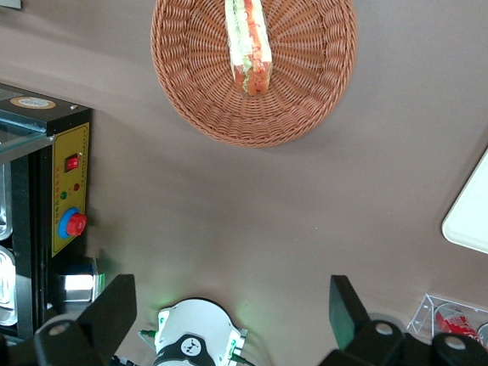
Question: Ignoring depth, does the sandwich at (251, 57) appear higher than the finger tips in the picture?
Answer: yes

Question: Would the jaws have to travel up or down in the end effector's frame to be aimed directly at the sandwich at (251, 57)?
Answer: up

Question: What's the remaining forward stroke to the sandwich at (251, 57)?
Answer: 27.0 cm

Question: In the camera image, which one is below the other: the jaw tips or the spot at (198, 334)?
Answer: the spot at (198, 334)

